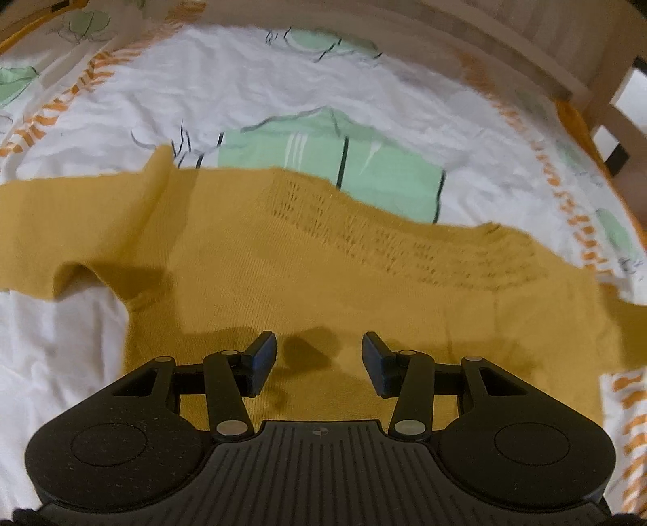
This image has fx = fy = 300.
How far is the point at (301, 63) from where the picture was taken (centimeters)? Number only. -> 42.6
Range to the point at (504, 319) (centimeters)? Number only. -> 20.3
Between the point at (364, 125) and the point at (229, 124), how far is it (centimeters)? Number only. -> 16.1
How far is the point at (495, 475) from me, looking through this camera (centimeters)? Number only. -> 4.1
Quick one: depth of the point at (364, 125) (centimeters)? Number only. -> 33.7
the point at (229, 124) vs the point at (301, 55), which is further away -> point at (301, 55)
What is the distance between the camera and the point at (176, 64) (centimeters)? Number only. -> 35.3
